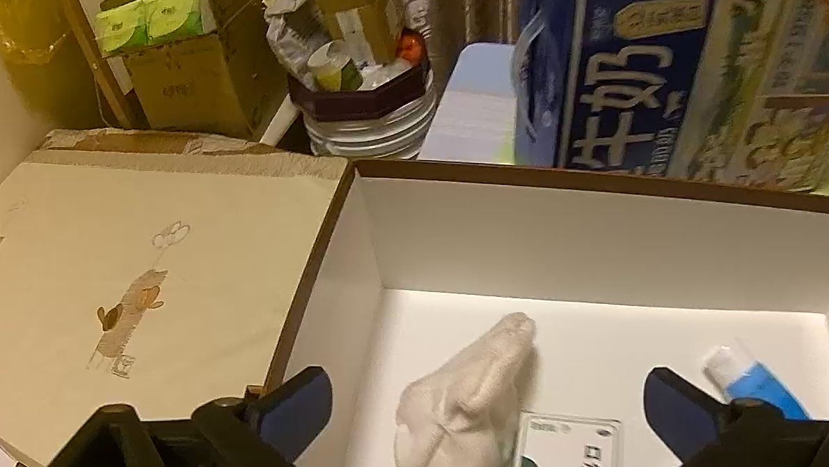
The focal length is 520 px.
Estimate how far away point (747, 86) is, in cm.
31.4
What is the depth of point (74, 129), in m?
1.05
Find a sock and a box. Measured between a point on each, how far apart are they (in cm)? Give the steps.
Sock: pixel (466, 426), depth ≈ 24.3 cm
Box: pixel (641, 238), depth ≈ 29.5 cm
Gap across the image ≈ 13.7 cm
Depth gap = 29.5 − 24.3 = 5.2 cm
Straight-line distance = √(gap across the image² + depth gap²) = √(13.7² + 5.2²) = 14.7 cm
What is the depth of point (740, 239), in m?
0.29
